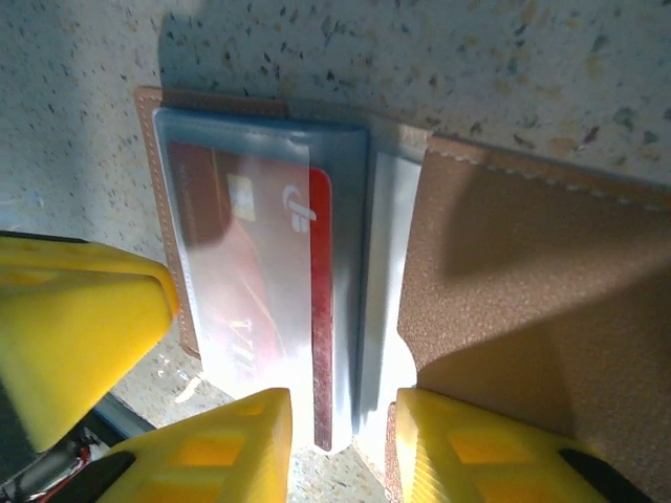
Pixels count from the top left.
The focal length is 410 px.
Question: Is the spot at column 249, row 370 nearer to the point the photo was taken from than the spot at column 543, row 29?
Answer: No.

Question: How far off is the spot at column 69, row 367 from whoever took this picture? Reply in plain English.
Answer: About 8.6 cm from the camera.

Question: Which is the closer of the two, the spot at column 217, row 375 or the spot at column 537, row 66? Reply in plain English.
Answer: Pretty sure it's the spot at column 537, row 66.

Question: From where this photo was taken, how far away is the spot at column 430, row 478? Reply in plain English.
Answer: That's 6.2 cm.

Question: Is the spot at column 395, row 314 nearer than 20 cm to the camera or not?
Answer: Yes.

